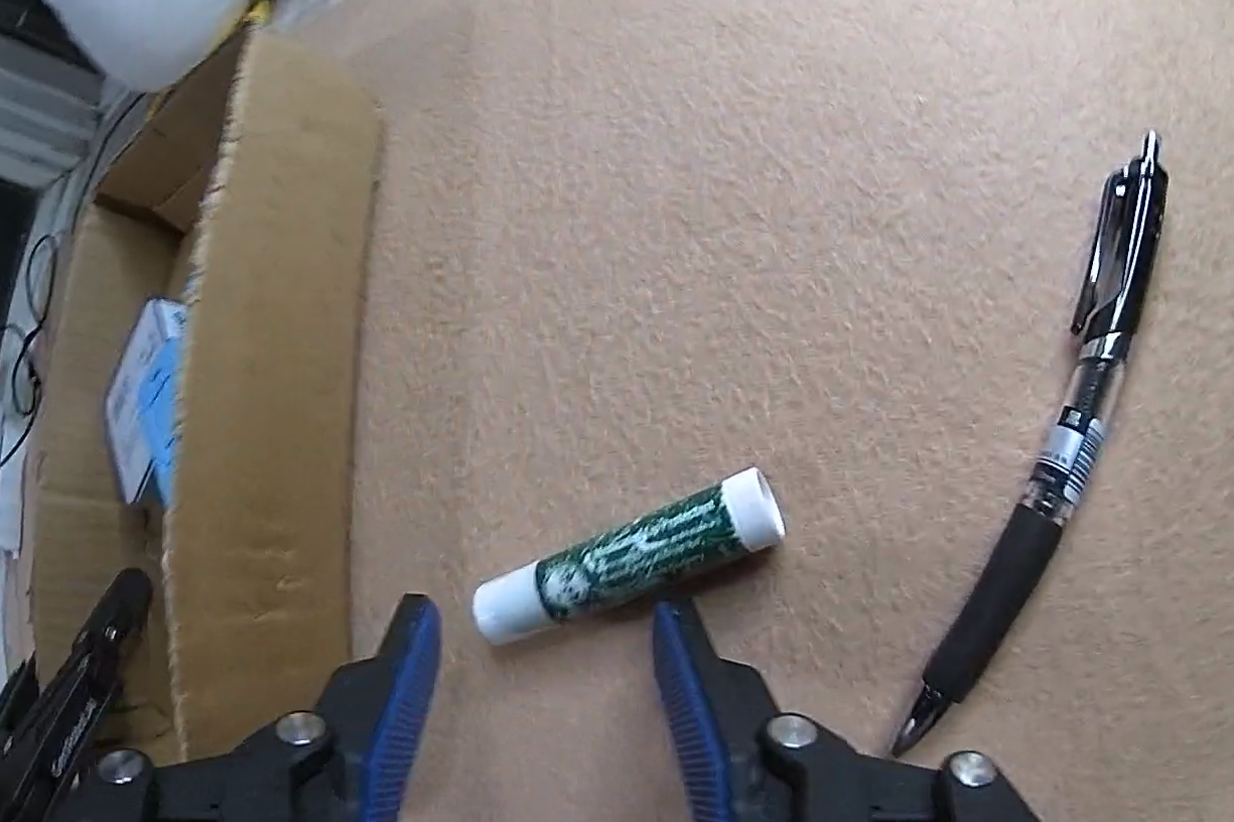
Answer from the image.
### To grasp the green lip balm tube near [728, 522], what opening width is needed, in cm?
Approx. 1.5cm

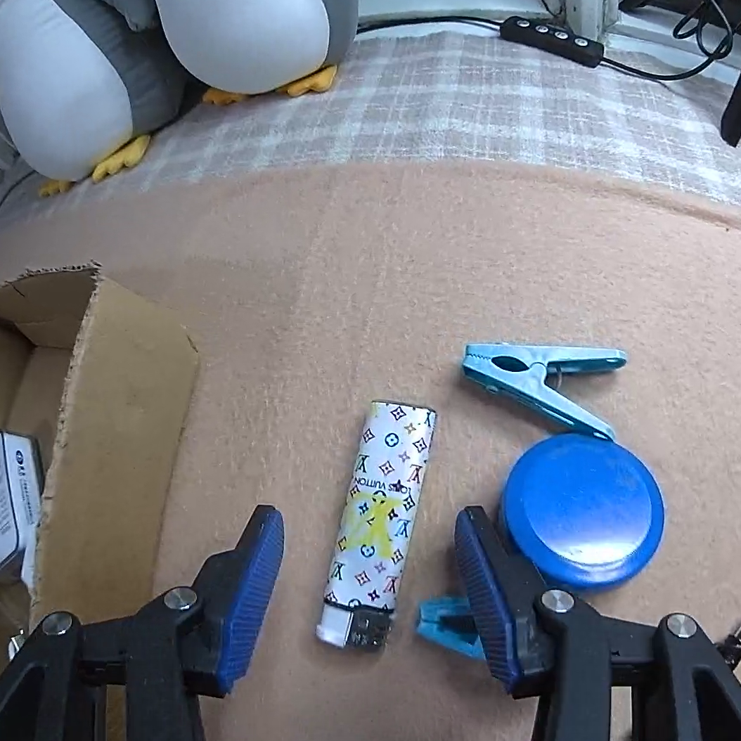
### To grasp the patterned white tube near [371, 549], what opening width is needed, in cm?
Approx. 2.2cm

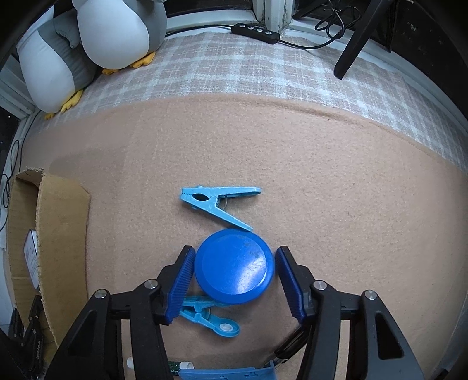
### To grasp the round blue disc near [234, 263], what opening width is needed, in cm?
Approx. 4.9cm

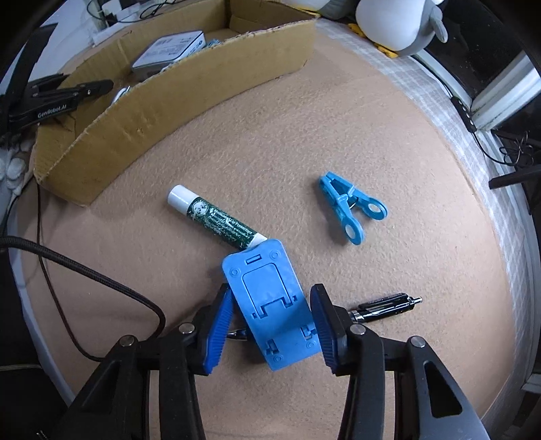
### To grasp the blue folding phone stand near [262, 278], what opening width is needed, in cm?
Approx. 3.5cm

